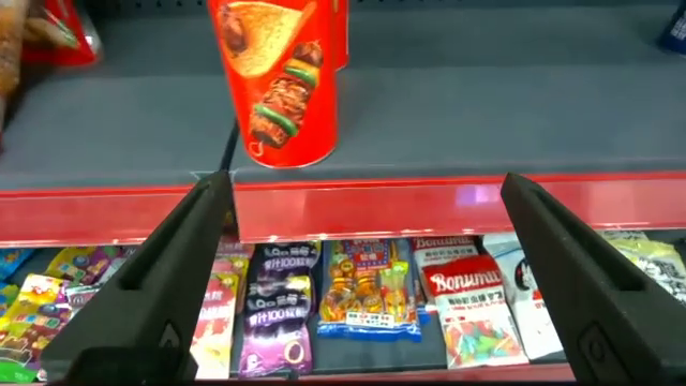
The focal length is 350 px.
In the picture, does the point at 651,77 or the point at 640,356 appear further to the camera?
the point at 651,77

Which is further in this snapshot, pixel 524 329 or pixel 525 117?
pixel 524 329

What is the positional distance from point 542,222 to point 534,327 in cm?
55.0

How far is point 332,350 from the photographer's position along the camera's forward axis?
0.541 m

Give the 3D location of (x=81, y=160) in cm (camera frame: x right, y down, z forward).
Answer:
(-17.8, -2.7, 24.1)

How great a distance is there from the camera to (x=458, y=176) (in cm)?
22.7

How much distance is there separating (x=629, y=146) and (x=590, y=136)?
0.024 meters

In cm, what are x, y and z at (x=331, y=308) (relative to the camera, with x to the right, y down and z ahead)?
(-1.5, 17.2, 55.8)

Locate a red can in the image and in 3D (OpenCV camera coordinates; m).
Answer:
(278, 87), at (-0.034, -0.061, 0.190)

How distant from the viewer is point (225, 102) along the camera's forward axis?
0.947 ft

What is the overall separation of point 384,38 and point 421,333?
434mm

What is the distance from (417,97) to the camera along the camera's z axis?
28.9cm

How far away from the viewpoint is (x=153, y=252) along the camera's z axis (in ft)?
0.284

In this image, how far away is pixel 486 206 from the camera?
22.9 cm

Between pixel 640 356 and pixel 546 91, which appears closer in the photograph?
pixel 640 356

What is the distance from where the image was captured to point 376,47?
356 millimetres

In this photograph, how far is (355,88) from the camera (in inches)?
11.81

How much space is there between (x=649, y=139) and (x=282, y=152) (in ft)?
0.835
